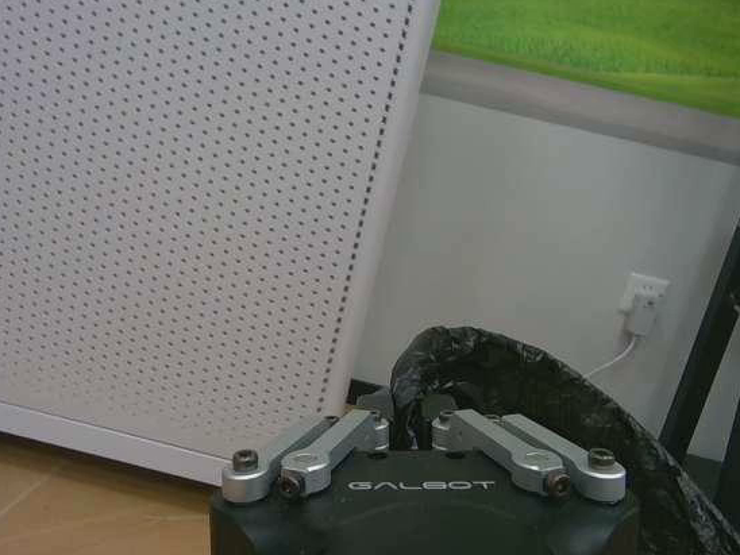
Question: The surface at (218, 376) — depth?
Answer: 69.6cm

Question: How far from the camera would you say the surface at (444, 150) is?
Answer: 108.9cm

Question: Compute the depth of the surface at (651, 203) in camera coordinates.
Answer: 107.3cm

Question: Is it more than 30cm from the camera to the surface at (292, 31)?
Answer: yep

